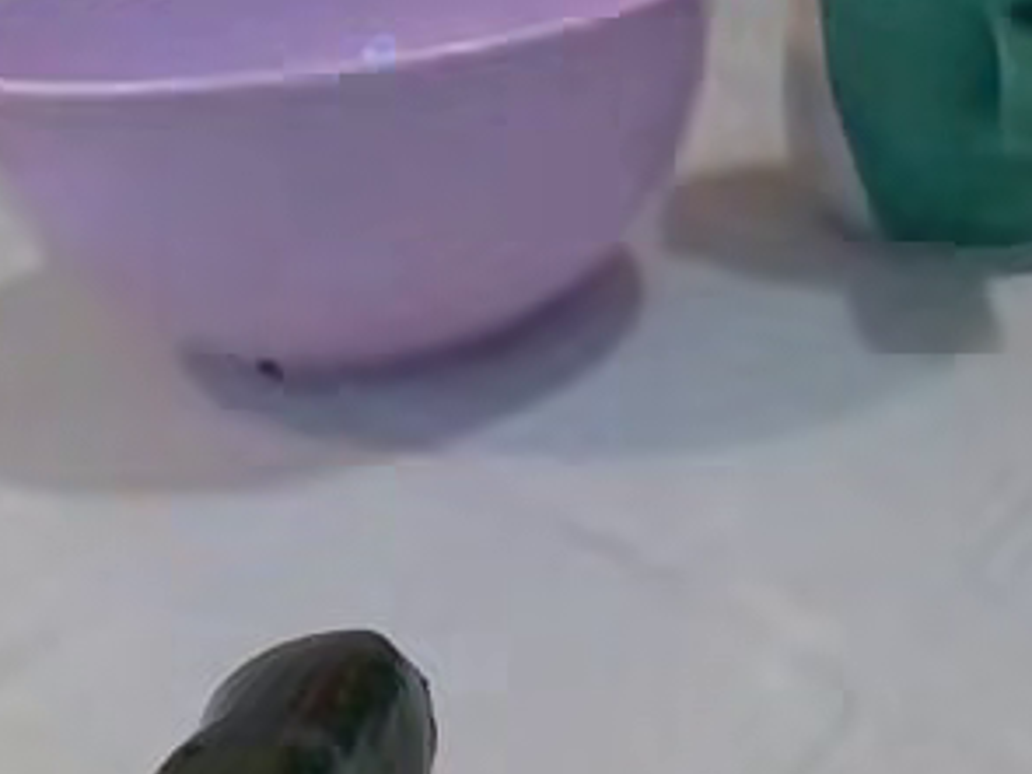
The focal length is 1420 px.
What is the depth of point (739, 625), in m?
0.20
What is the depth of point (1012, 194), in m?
0.28
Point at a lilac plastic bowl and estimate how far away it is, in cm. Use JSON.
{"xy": [327, 141], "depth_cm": 20.9}
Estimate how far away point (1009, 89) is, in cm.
24.5
